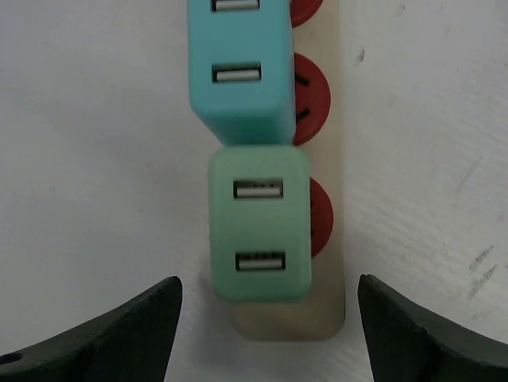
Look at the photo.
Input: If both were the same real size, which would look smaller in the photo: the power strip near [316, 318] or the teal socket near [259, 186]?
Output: the power strip
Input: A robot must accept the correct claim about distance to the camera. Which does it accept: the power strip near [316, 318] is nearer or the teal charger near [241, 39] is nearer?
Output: the teal charger is nearer
